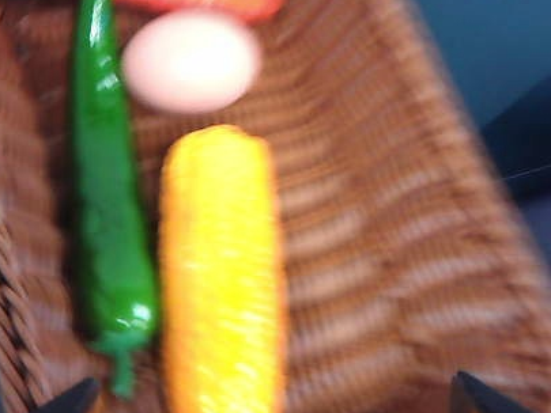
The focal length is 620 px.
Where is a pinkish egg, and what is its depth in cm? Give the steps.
Location: (191, 60)
Endpoints: (191, 10), (191, 113)
Size in the image = 113 - 10 = 103 px
Physical size ≈ 4.6 cm
Depth = focal length * physical size / size in the image = 620 * 4.6 / 103 = 27.7 cm
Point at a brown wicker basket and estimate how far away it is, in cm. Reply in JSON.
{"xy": [404, 258], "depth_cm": 28.5}
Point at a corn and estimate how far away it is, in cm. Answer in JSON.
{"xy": [219, 298], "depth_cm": 23.0}
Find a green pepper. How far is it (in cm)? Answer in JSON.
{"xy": [112, 230], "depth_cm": 24.1}
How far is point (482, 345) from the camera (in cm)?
26.1
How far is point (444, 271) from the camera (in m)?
0.271
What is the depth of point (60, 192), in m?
0.263
